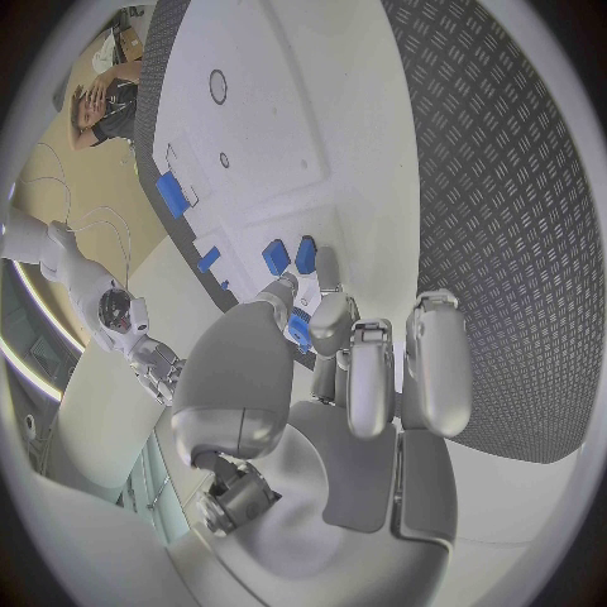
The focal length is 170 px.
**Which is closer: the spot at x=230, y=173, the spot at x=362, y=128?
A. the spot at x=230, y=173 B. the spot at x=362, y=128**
B. the spot at x=362, y=128

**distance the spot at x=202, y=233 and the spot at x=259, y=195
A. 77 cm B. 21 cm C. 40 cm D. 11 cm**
B. 21 cm

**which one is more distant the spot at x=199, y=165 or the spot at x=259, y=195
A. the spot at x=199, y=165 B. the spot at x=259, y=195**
A. the spot at x=199, y=165

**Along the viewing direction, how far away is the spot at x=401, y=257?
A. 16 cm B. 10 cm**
B. 10 cm

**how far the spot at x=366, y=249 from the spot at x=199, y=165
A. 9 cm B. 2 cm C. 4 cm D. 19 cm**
D. 19 cm

